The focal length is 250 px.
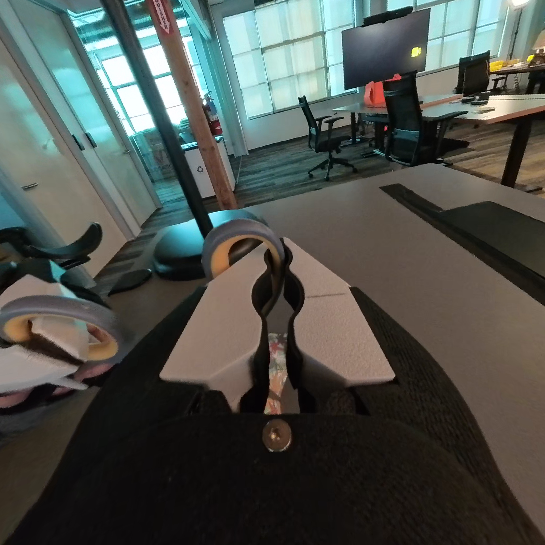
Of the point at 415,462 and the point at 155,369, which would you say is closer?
the point at 415,462

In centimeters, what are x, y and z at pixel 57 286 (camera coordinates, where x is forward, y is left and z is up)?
(14.8, 12.4, -0.8)

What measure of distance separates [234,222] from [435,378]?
0.289 ft

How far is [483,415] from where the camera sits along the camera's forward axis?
18.7 centimetres

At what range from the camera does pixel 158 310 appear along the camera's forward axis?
39.1 centimetres

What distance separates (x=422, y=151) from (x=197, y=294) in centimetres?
248.9

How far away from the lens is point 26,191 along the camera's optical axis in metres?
1.968

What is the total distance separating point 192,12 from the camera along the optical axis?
3.549m

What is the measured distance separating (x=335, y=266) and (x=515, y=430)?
0.807 feet

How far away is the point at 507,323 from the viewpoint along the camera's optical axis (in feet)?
0.780

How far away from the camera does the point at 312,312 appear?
3.36 inches

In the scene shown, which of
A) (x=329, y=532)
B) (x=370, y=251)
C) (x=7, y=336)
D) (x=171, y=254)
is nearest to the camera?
(x=329, y=532)

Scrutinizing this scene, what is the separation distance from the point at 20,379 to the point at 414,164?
2.483 m

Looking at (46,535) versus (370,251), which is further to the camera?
(370,251)

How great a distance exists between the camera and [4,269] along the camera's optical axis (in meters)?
0.178

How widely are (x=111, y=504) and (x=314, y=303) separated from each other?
0.067 metres

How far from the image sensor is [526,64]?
347.8cm

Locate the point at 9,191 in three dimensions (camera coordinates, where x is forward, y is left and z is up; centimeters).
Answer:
(182.7, 189.2, 59.2)

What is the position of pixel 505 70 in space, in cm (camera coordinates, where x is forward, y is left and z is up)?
(354.0, -353.5, 307.2)

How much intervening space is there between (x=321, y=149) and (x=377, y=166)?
32.76 inches

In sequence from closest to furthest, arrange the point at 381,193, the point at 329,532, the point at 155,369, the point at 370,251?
the point at 329,532 → the point at 155,369 → the point at 370,251 → the point at 381,193

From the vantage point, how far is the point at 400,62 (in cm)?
455.8

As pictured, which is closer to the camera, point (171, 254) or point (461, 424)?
point (461, 424)
